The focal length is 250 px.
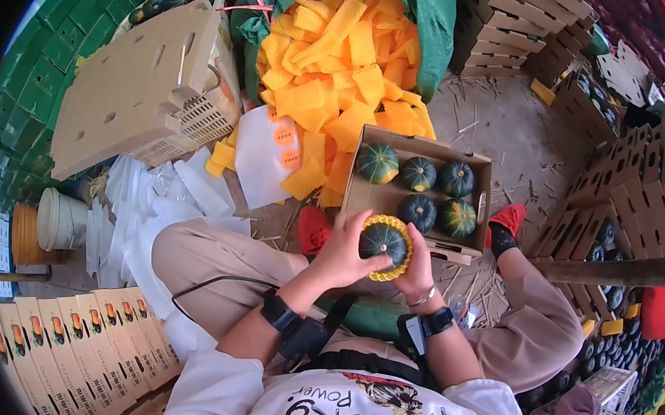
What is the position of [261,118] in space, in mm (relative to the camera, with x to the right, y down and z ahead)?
(-194, -240, 632)

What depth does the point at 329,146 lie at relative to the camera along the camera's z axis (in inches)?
25.33

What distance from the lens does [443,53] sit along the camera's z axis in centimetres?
49.1

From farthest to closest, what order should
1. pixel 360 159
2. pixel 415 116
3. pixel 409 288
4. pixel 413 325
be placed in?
pixel 415 116, pixel 360 159, pixel 409 288, pixel 413 325

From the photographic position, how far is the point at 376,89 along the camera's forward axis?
570 millimetres

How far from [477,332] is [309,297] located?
35.0cm

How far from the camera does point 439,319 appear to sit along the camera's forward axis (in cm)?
33.3

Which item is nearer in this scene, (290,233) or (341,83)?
(341,83)

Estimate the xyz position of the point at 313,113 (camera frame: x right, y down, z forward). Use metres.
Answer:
(-0.049, -0.229, 0.582)

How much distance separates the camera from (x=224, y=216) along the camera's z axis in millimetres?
695

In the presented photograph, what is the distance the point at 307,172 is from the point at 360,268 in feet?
1.20

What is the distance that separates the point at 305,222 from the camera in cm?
66.3

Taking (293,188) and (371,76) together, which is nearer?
(371,76)

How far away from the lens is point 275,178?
677mm

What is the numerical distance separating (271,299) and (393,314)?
279 millimetres

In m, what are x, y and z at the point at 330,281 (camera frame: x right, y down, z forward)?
(-0.004, 0.101, 0.336)

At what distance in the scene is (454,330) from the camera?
0.33m

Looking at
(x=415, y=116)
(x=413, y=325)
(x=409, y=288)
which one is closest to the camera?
(x=413, y=325)

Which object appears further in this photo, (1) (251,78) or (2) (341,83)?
(1) (251,78)

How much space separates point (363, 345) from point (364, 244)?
0.528 ft

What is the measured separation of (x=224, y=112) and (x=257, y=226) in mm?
340

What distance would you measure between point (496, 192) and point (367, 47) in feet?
1.91

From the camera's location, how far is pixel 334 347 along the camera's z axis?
0.34 metres
